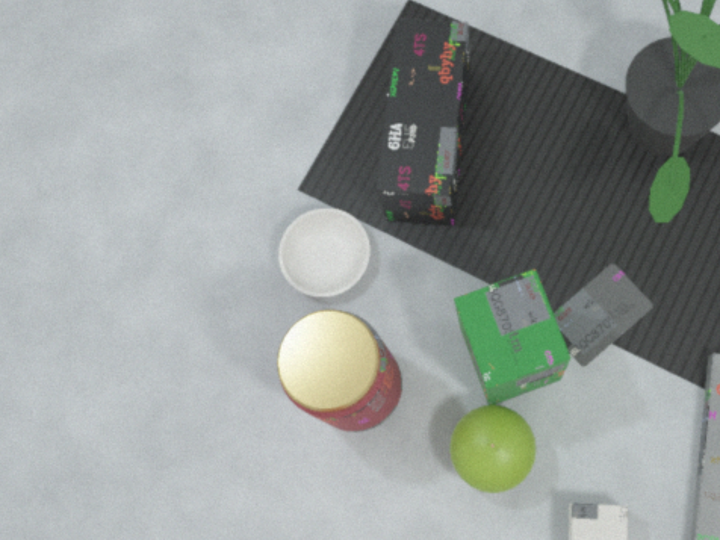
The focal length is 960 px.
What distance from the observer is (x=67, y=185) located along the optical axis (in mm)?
950

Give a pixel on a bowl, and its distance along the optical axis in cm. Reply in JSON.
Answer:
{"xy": [324, 251], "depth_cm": 89.3}

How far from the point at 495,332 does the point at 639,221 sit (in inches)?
8.79

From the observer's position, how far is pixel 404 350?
34.01 inches

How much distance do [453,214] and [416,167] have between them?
0.065 meters

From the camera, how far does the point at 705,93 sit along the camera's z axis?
0.794 m

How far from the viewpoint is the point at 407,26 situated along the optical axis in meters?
0.843

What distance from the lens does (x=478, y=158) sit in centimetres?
89.7

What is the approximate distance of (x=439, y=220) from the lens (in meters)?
0.870

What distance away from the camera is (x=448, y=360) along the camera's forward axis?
2.808 feet

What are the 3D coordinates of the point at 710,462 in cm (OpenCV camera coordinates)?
(29.2, 16.1, 78.2)

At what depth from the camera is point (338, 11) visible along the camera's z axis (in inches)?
37.69

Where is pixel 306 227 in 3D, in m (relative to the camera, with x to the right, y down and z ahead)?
(-0.049, -0.040, 0.893)

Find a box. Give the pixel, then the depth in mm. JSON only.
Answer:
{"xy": [512, 338], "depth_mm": 724}
